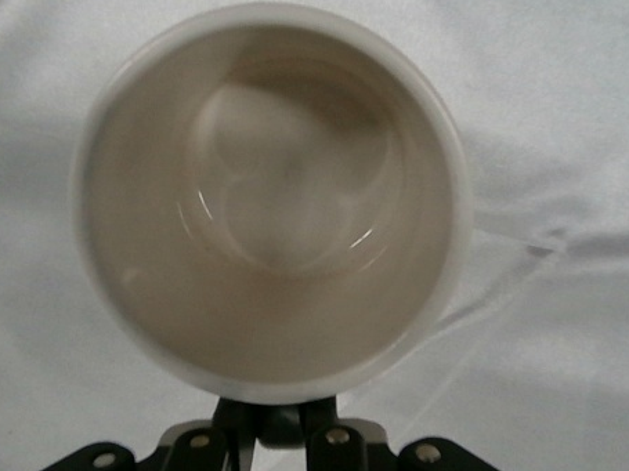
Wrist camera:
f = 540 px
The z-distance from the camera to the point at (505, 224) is 22.2 centimetres.
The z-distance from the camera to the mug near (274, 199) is 19.9 centimetres.
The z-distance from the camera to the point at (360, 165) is 19.6 centimetres.
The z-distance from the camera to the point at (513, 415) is 23.5 centimetres.
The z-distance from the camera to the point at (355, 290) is 18.4 centimetres.
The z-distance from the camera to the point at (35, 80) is 23.3 centimetres.
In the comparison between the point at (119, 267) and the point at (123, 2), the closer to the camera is the point at (119, 267).
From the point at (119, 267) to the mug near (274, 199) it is 7.0 centimetres.
